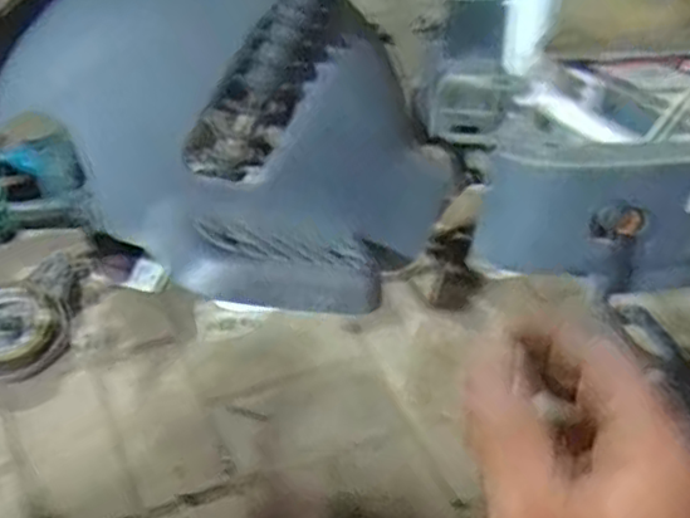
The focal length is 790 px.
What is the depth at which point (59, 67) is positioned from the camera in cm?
53.5

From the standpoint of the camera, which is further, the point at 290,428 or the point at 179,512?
the point at 290,428

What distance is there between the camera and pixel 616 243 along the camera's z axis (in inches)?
26.73

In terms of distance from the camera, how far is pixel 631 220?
66.9 cm

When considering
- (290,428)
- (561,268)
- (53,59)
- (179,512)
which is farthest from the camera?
(290,428)

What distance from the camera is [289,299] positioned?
1.775 feet

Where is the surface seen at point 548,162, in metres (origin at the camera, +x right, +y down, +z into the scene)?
(0.159, -0.075, 0.630)

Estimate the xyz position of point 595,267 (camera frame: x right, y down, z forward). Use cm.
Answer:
(21.3, 0.7, 69.2)

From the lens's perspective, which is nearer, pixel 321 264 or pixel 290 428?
pixel 321 264

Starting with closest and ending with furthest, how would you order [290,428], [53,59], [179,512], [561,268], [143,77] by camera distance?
[53,59] < [143,77] < [561,268] < [179,512] < [290,428]

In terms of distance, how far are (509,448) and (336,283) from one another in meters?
0.32

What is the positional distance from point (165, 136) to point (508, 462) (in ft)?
1.59

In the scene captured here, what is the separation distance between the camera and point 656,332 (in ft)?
2.23

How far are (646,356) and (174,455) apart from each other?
1.498 feet

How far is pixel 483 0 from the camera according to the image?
653 mm

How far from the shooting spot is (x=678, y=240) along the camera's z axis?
27.62 inches

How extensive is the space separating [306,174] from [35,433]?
425 millimetres

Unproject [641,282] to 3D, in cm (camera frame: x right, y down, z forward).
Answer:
(26.3, 2.1, 72.4)

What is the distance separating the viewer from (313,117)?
1.943ft

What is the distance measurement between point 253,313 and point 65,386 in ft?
0.98

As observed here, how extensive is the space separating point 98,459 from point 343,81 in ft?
1.50

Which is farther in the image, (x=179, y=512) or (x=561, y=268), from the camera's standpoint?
(x=179, y=512)

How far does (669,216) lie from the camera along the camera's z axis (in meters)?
0.68
